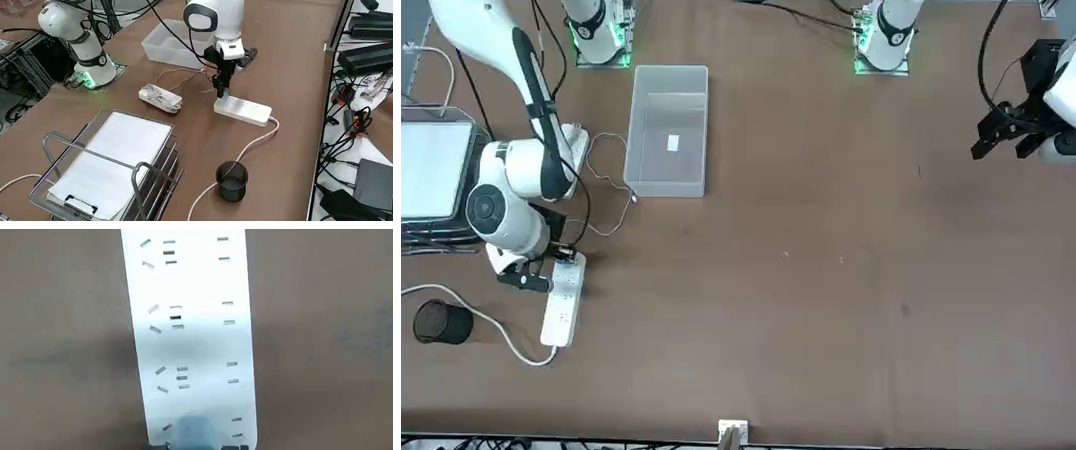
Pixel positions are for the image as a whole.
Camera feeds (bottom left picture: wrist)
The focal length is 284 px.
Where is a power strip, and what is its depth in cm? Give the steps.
Pixel: (188, 317)
Opposite edges: (132, 325), (250, 317)
Size in the image = √((250 - 132)² + (325 - 317)²) = 118 px
Real size ≈ 8.0 cm
Distance from the camera = focal length · real size / size in the image = 284 · 8.0 / 118 = 19.3 cm
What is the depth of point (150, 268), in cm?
18.5
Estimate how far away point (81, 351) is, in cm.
20.6
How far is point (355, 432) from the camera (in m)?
0.248
